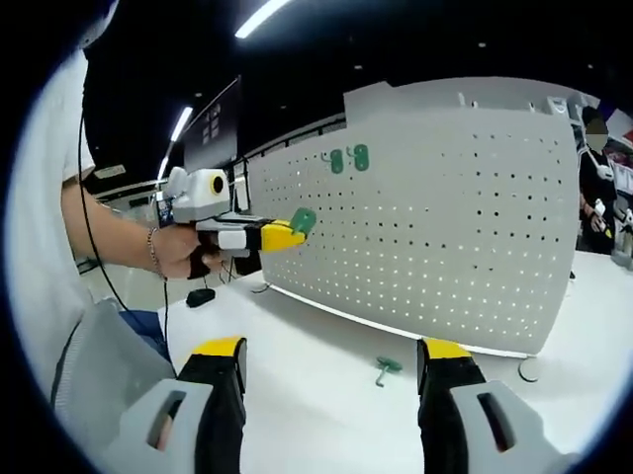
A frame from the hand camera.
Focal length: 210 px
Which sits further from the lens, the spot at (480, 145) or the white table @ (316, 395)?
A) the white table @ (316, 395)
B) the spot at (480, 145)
A)
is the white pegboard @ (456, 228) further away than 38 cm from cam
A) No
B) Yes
A)
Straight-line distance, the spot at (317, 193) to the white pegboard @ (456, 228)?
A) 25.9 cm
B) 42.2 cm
A)
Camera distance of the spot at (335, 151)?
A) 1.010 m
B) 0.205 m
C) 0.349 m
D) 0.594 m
C)
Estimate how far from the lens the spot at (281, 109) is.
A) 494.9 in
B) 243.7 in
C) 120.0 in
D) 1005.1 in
C)
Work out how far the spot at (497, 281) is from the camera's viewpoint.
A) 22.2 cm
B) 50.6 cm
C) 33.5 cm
A)
